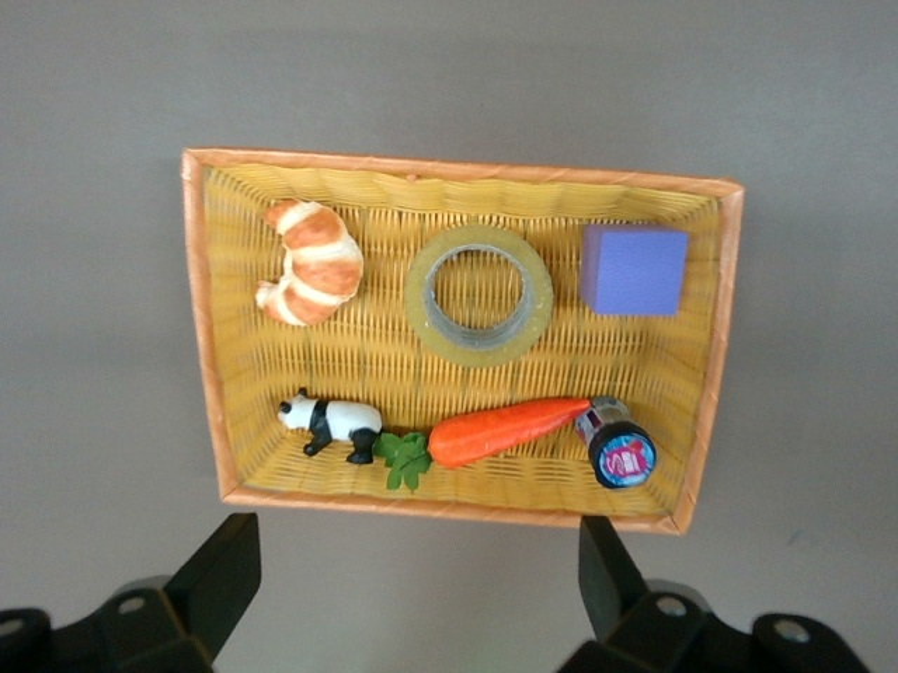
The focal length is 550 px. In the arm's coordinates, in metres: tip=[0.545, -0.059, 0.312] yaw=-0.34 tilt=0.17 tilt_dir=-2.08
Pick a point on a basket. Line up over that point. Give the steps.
Basket: at (660, 363)
Where the gripper would land: (449, 335)
Offset right in the picture ~ 0.176 m
Offset up in the picture ~ -0.033 m
Picture right, in the arm's axes = (cos(yaw), sin(yaw)) = (cos(-0.34), sin(-0.34)) = (0.943, -0.333)
Picture up, in the arm's axes = (-sin(yaw), cos(yaw)) = (0.333, 0.943)
Move = offset right * picture right + offset up * picture up = 0.176 * (0.943, -0.333) + (-0.033) * (0.333, 0.943) = (0.155, -0.090) m
Goal = tip + move = (0.545, -0.059) + (0.155, -0.090) = (0.700, -0.149) m
Distance to move = sqrt(0.155**2 + (-0.090)**2) = 0.179 m
Lined up already (within 0.02 m)? 0.179 >= 0.02, so no
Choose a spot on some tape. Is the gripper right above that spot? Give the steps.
Tape: at (466, 347)
Where the gripper would land: (449, 335)
Offset right in the picture ~ 0.013 m
Offset up in the picture ~ -0.008 m
Picture right, in the arm's axes = (cos(yaw), sin(yaw)) = (cos(-0.34), sin(-0.34)) = (0.943, -0.333)
Picture up, in the arm's axes = (-sin(yaw), cos(yaw)) = (0.333, 0.943)
Move = offset right * picture right + offset up * picture up = 0.013 * (0.943, -0.333) + (-0.008) * (0.333, 0.943) = (0.010, -0.012) m
Goal = tip + move = (0.545, -0.059) + (0.010, -0.012) = (0.555, -0.071) m
Distance to move = sqrt(0.010**2 + (-0.012)**2) = 0.016 m
Lined up (within 0.02 m)? 0.016 < 0.02, so yes
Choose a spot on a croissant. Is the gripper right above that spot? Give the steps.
Croissant: at (323, 260)
Where the gripper would land: (449, 335)
Offset right in the picture ~ -0.093 m
Offset up in the picture ~ 0.061 m
Picture right, in the arm's axes = (cos(yaw), sin(yaw)) = (cos(-0.34), sin(-0.34)) = (0.943, -0.333)
Picture up, in the arm's axes = (-sin(yaw), cos(yaw)) = (0.333, 0.943)
Move = offset right * picture right + offset up * picture up = -0.093 * (0.943, -0.333) + 0.061 * (0.333, 0.943) = (-0.067, 0.088) m
Goal = tip + move = (0.545, -0.059) + (-0.067, 0.088) = (0.478, 0.029) m
Distance to move = sqrt((-0.067)**2 + 0.088**2) = 0.111 m
Lined up (within 0.02 m)? 0.111 >= 0.02, so no
